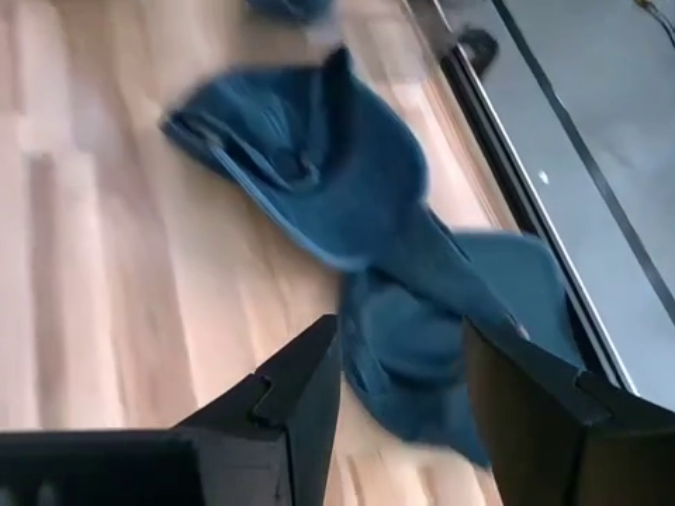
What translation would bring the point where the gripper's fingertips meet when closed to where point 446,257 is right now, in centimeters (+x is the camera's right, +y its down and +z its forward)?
(6.6, -1.5, 23.6)

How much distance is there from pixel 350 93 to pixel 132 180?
0.641ft

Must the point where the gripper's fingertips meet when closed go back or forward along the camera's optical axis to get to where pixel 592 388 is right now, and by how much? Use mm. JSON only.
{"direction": "back", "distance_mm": 42}

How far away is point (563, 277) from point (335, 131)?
248 millimetres

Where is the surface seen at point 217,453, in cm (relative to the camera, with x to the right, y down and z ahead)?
(-1.0, 1.6, 3.7)

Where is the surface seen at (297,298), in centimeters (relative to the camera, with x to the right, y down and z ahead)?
(-3.1, 3.6, 35.9)

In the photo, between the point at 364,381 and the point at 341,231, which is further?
the point at 341,231

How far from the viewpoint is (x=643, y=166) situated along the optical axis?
6.626 feet

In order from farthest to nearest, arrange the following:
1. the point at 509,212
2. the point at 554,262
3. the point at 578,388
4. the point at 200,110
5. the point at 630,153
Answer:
the point at 630,153 > the point at 509,212 > the point at 554,262 > the point at 200,110 > the point at 578,388

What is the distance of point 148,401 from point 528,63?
7.758 feet

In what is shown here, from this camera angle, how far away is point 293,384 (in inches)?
2.77

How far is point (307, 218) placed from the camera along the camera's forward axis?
371 mm

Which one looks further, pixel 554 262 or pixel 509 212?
pixel 509 212

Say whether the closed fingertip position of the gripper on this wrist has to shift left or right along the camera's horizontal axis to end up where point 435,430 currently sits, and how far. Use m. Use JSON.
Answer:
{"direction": "right", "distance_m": 0.047}

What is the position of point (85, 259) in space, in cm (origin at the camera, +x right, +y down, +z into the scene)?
(-17.9, 0.5, 33.4)

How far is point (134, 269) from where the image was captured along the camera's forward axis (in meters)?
0.339

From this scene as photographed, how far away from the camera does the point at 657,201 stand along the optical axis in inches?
75.87

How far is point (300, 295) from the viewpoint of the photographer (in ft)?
1.183

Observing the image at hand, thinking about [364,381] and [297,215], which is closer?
[364,381]

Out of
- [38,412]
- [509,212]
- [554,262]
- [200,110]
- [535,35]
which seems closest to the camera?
[38,412]

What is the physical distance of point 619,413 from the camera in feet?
0.192

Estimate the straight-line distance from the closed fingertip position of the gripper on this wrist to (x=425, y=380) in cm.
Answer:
24.2

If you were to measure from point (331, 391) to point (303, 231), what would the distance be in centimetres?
27.4

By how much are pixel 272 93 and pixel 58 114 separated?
17.3 cm

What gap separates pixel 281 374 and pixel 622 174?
2300 millimetres

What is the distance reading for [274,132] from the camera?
386 millimetres

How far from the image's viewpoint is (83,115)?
0.386 meters
